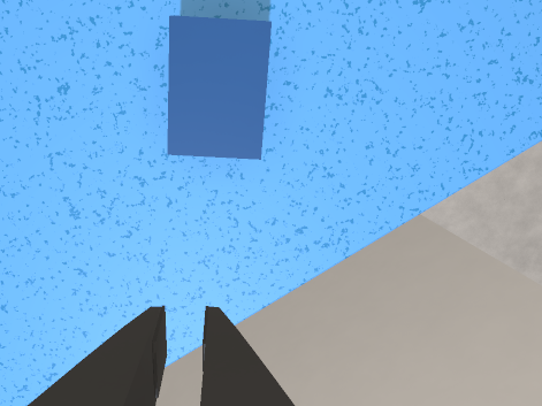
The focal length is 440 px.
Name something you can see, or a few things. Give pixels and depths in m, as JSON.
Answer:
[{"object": "block", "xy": [216, 86], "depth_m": 0.279}]

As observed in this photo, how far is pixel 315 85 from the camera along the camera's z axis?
1.151 feet

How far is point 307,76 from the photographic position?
349 millimetres

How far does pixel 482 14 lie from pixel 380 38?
7.5 centimetres

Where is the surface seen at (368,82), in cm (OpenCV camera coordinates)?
(7.3, -9.1, 35.5)

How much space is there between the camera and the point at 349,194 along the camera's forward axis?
0.374 meters

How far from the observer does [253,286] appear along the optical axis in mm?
383

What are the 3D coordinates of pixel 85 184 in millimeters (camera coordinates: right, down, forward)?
(-151, -15, 347)

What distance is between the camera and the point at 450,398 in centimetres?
62.3

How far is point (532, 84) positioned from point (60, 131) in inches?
14.41

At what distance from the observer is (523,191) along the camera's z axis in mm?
1243

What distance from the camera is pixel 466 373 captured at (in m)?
0.647

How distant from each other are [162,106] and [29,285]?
0.194 metres

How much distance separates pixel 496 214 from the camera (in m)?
1.251
